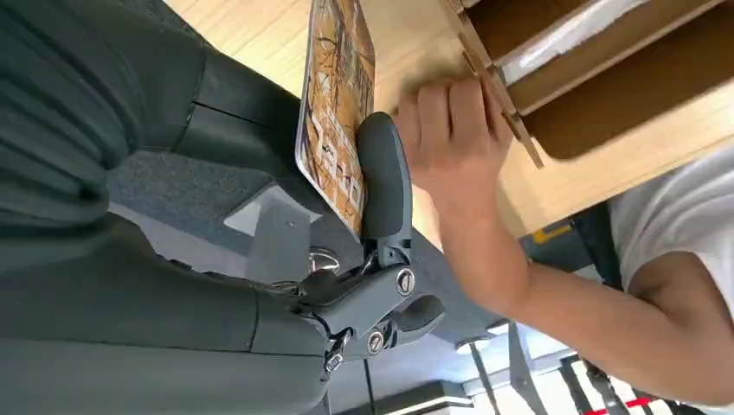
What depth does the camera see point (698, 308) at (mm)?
475 mm
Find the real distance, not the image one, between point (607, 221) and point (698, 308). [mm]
270 mm
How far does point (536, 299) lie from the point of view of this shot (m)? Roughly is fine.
0.47 m
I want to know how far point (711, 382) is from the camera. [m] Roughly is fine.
0.45 m
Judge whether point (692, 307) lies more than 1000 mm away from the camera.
no
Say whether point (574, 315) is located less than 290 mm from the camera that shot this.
no
